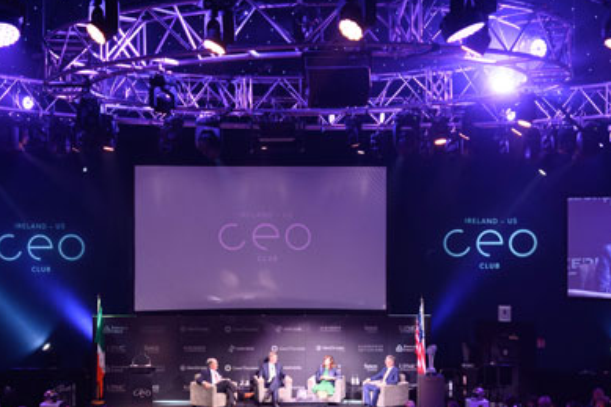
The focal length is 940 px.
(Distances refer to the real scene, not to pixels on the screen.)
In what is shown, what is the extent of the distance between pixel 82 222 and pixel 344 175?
18.5 feet

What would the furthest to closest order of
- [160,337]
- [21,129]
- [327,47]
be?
1. [160,337]
2. [21,129]
3. [327,47]

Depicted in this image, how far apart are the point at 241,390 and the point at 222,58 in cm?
854

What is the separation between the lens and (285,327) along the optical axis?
64.2ft

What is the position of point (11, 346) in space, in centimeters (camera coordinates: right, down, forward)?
(-592, 288, 1871)

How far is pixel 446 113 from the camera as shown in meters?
17.8

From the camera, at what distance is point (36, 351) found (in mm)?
18988

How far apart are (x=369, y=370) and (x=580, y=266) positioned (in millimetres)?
4763

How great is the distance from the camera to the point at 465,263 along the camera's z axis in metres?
20.1

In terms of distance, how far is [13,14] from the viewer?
7.93 meters

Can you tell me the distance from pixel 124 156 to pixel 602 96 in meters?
9.59

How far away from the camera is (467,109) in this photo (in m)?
17.9

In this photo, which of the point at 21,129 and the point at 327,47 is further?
the point at 21,129

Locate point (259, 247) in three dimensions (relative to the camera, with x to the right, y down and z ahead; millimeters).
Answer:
(-974, 946, 20077)

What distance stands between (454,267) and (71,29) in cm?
1001

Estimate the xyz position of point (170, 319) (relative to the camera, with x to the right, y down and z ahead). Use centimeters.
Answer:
(-278, 239, 1921)

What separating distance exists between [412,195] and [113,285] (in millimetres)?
6680

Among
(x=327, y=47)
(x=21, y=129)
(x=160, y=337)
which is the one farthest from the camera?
(x=160, y=337)

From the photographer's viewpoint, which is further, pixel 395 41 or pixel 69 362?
pixel 69 362

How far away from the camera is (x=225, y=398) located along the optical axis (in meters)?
18.5

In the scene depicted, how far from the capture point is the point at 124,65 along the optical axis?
15046 mm

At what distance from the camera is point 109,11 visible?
8262 millimetres

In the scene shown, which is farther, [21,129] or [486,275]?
[486,275]
